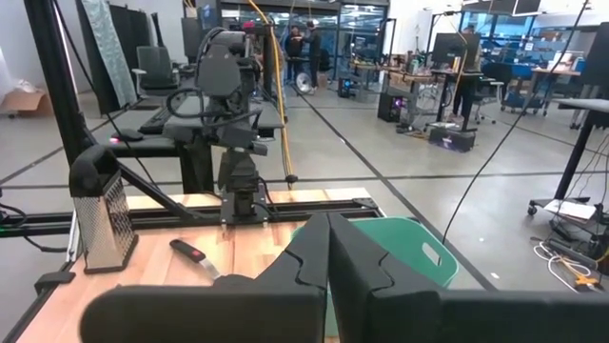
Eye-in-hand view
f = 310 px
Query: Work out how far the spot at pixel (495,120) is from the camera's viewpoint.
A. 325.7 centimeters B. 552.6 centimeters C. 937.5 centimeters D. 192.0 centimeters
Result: B. 552.6 centimeters
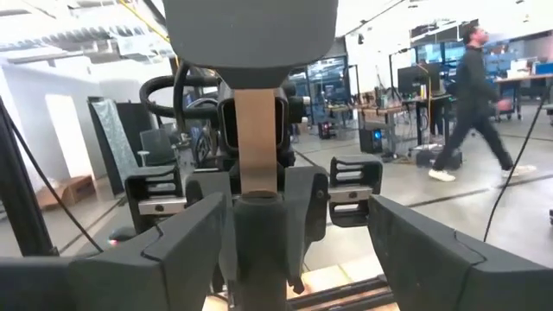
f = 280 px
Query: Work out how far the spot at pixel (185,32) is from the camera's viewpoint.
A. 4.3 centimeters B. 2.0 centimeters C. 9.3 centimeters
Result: C. 9.3 centimeters
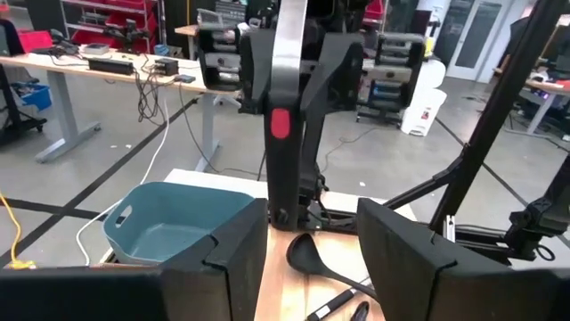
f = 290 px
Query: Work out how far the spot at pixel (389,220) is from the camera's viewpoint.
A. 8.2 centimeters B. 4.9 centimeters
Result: A. 8.2 centimeters
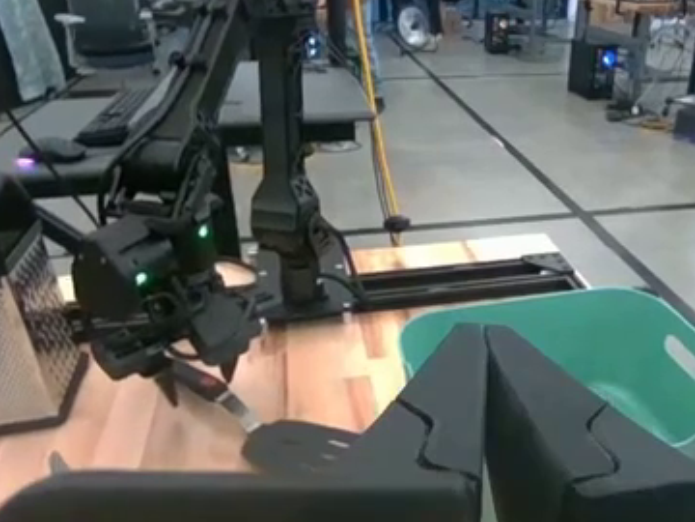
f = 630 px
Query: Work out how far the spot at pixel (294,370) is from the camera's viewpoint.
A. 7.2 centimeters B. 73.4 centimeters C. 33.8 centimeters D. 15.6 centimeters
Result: B. 73.4 centimeters
